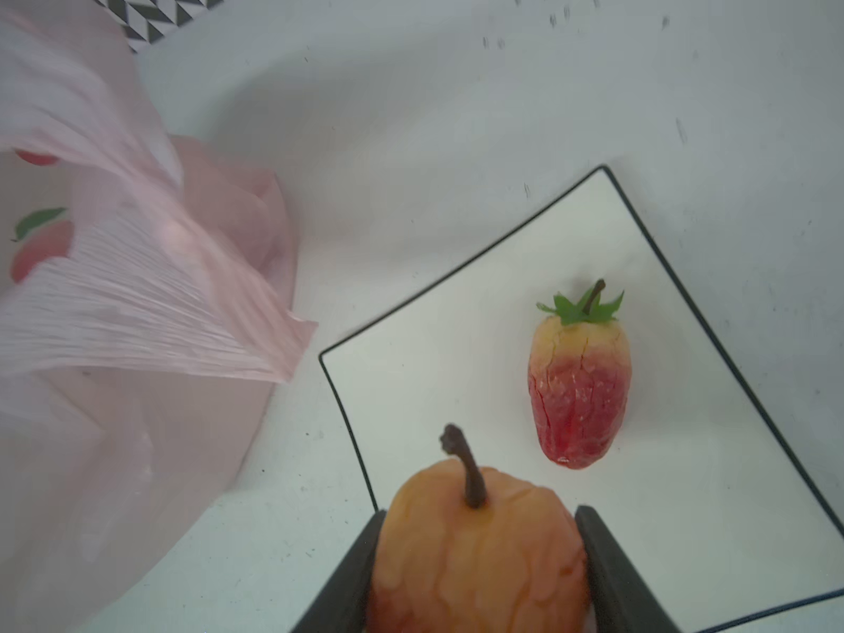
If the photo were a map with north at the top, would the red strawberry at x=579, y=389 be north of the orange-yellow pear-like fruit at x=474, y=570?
yes
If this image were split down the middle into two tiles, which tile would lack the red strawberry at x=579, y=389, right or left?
left
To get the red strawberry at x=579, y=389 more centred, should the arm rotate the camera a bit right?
yes
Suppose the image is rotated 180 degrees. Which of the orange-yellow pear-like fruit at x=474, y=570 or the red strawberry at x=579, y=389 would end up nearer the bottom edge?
the red strawberry
